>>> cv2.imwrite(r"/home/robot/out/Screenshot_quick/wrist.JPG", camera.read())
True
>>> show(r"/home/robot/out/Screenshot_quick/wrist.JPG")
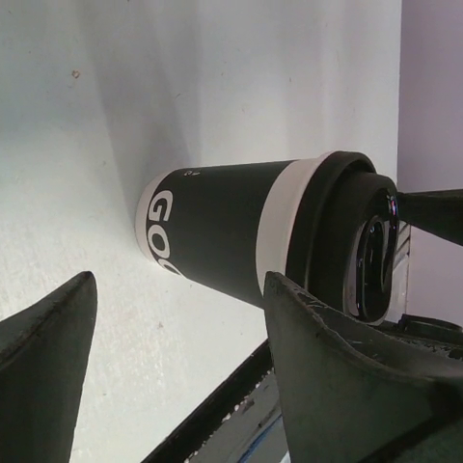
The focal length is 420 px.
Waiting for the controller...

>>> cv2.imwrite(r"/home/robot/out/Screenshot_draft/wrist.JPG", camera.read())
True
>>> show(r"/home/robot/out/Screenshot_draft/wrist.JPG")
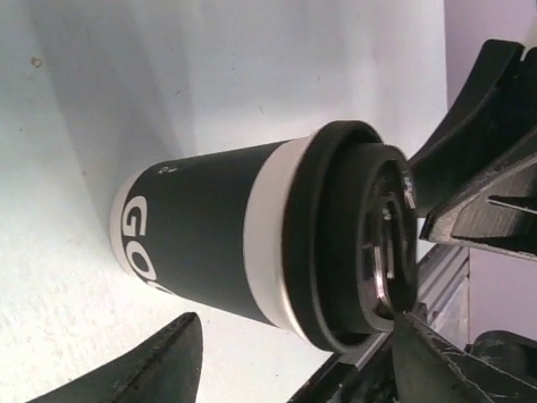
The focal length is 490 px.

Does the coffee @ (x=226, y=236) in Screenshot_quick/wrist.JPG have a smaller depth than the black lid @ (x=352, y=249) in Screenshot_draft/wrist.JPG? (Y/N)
N
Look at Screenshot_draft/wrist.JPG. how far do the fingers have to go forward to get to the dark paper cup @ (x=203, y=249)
Approx. 0.040 m
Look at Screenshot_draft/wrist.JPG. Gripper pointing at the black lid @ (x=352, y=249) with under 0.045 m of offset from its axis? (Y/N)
Y
